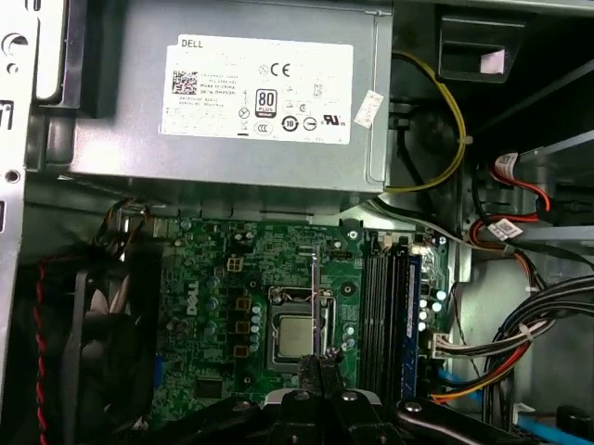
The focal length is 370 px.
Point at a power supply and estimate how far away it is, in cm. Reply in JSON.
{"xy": [232, 102], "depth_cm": 15.2}
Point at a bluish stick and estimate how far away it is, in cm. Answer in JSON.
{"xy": [412, 298], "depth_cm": 27.1}
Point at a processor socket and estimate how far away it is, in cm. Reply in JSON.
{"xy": [291, 335], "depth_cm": 28.4}
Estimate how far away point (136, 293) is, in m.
0.22
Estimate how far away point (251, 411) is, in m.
0.10
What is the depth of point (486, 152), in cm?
27.3
